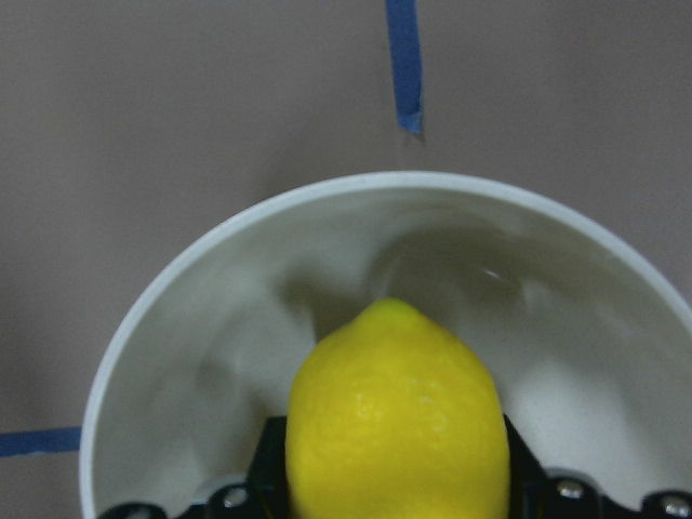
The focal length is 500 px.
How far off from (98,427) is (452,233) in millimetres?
113

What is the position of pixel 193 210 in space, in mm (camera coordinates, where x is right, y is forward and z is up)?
(-56, 180, 18)

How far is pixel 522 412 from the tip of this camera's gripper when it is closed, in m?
0.055

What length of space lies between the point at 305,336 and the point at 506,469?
0.266ft

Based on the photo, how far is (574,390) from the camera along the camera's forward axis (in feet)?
0.570

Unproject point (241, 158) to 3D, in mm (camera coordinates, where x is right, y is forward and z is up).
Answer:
(-37, 176, 35)

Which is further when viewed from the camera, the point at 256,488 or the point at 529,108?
the point at 529,108

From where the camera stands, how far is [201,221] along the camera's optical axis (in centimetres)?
18.1

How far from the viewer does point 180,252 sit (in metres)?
0.183

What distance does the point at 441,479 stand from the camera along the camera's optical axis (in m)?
0.116

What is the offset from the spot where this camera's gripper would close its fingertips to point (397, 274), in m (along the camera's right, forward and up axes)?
(0.006, 0.018, 0.052)

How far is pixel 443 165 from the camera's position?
173mm

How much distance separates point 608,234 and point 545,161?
0.033m

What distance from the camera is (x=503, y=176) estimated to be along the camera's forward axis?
0.564 ft

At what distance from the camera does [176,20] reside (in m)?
0.171

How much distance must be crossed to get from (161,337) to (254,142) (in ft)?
0.258

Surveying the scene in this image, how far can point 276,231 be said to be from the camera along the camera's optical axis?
5.10 inches

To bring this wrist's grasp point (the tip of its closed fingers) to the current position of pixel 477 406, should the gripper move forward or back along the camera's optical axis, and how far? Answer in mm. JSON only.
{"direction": "back", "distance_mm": 34}

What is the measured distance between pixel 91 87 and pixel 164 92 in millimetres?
27

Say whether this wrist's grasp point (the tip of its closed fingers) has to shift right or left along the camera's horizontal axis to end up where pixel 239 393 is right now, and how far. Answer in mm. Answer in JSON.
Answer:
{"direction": "left", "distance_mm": 49}

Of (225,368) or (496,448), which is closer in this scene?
(496,448)

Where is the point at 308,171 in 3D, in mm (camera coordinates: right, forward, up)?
(-14, 176, 31)

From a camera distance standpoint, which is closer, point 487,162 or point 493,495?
point 493,495

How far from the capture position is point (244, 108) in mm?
174

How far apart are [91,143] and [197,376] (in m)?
0.093
